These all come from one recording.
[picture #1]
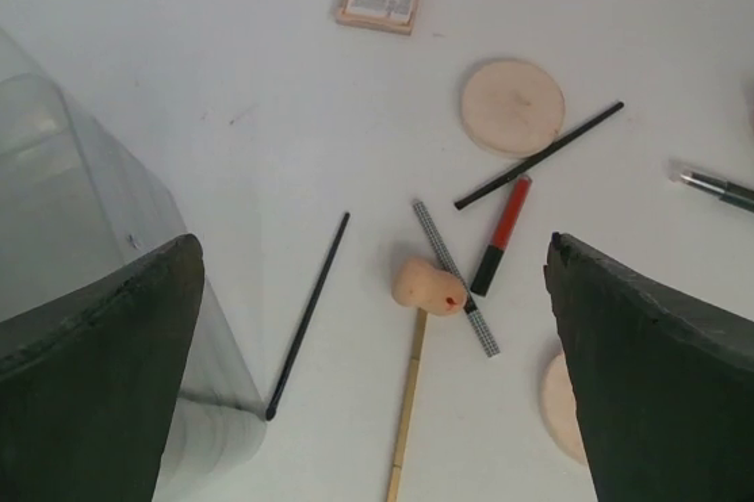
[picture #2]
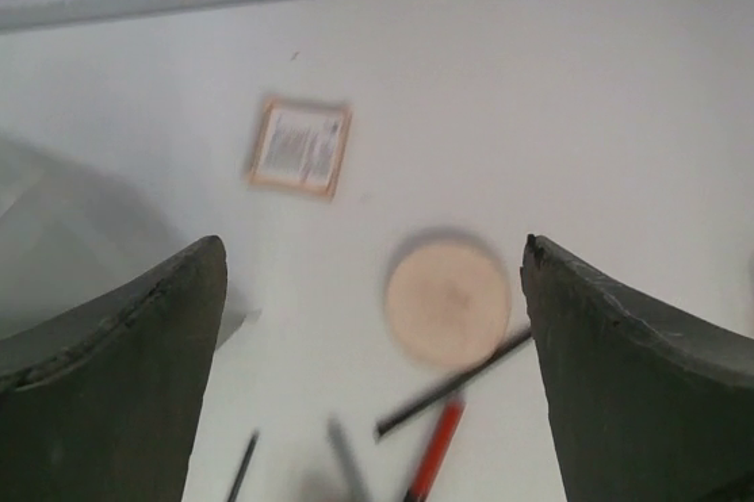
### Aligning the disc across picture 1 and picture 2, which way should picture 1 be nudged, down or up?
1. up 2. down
2.

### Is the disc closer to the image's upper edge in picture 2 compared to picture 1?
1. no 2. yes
1.

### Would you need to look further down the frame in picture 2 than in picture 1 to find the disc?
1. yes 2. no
1.

